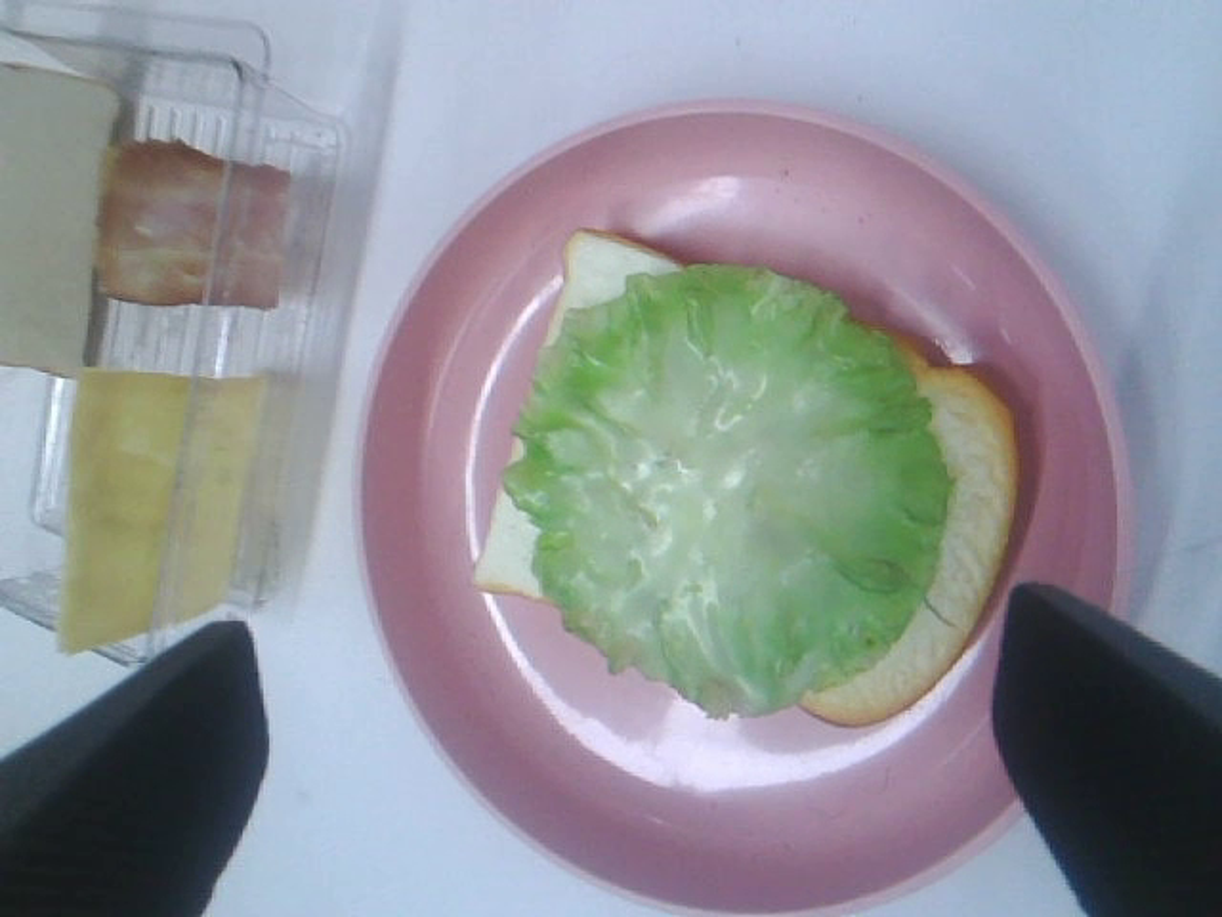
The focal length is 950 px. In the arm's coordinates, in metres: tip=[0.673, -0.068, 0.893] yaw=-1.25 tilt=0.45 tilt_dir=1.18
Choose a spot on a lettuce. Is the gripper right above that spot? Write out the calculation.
Lettuce: pixel (732, 482)
Going straight down, the gripper lands at: (767, 516)
Error right in the image ≈ -0.009 m
Error up in the image ≈ 0.007 m
Image right, in the arm's axes = (cos(yaw), sin(yaw)) = (cos(-1.25), sin(-1.25)) = (0.315, -0.949)
Image up, in the arm's axes = (-sin(yaw), cos(yaw)) = (0.949, 0.315)
Move = error right × image right + error up × image up = -0.009 × (0.315, -0.949) + 0.007 × (0.949, 0.315) = (0.004, 0.011) m
Goal = tip + move = (0.673, -0.068) + (0.004, 0.011) = (0.677, -0.057) m
Length of the move = √(0.004² + 0.011²) = 0.012 m
Lined up (within 0.02 m)? 0.012 < 0.02, so yes
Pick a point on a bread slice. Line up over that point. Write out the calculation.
Bread slice: pixel (974, 428)
Going straight down, the gripper lands at: (767, 516)
Error right in the image ≈ 0.046 m
Error up in the image ≈ 0.022 m
Image right, in the arm's axes = (cos(yaw), sin(yaw)) = (cos(-1.25), sin(-1.25)) = (0.315, -0.949)
Image up, in the arm's axes = (-sin(yaw), cos(yaw)) = (0.949, 0.315)
Move = error right × image right + error up × image up = 0.046 × (0.315, -0.949) + 0.022 × (0.949, 0.315) = (0.035, -0.037) m
Goal = tip + move = (0.673, -0.068) + (0.035, -0.037) = (0.708, -0.105) m
Length of the move = √(0.035² + (-0.037)²) = 0.051 m
Already lined up (within 0.02 m)? 0.051 ≥ 0.02, so no
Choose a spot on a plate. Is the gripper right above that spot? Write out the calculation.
Plate: pixel (684, 810)
Going straight down, the gripper lands at: (767, 516)
Error right in the image ≈ -0.026 m
Error up in the image ≈ -0.090 m
Image right, in the arm's axes = (cos(yaw), sin(yaw)) = (cos(-1.25), sin(-1.25)) = (0.315, -0.949)
Image up, in the arm's axes = (-sin(yaw), cos(yaw)) = (0.949, 0.315)
Move = error right × image right + error up × image up = -0.026 × (0.315, -0.949) + (-0.090) × (0.949, 0.315) = (-0.094, -0.004) m
Goal = tip + move = (0.673, -0.068) + (-0.094, -0.004) = (0.579, -0.072) m
Length of the move = √((-0.094)² + (-0.004)²) = 0.094 m
Lined up (within 0.02 m)? 0.094 ≥ 0.02, so no
